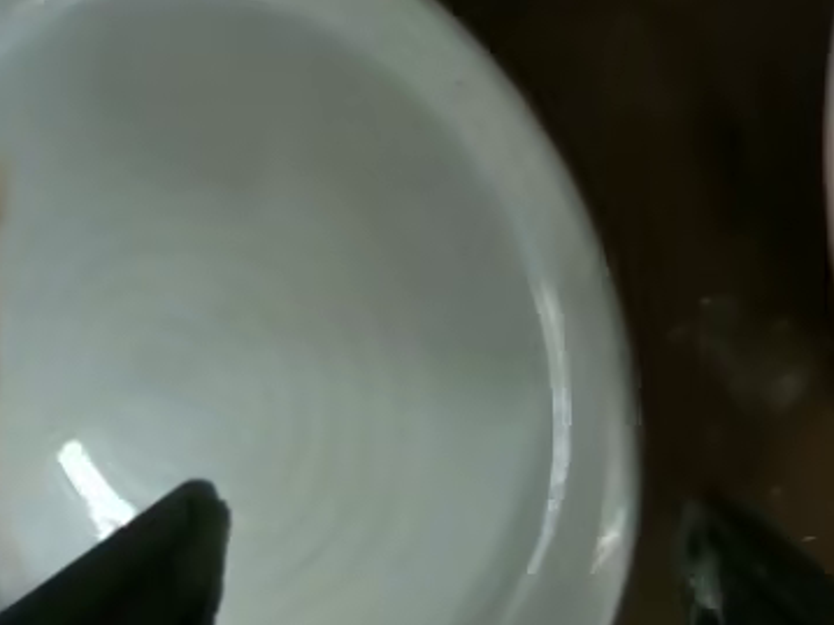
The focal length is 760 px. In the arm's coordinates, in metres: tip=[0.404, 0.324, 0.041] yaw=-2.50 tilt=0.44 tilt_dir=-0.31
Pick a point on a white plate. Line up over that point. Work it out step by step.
White plate: pixel (296, 275)
Going straight down, the gripper lands at: (515, 411)
Error right in the picture ≈ -0.045 m
Error up in the picture ≈ 0.025 m
Picture right, in the arm's axes = (cos(yaw), sin(yaw)) = (cos(-2.50), sin(-2.50)) = (-0.801, -0.598)
Picture up, in the arm's axes = (-sin(yaw), cos(yaw)) = (0.598, -0.801)
Move = error right × picture right + error up × picture up = -0.045 × (-0.801, -0.598) + 0.025 × (0.598, -0.801) = (0.051, 0.007) m
Goal = tip + move = (0.404, 0.324) + (0.051, 0.007) = (0.455, 0.331) m
Length of the move = √(0.051² + 0.007²) = 0.051 m
Lined up before moving (within 0.02 m)? 0.051 ≥ 0.02, so no
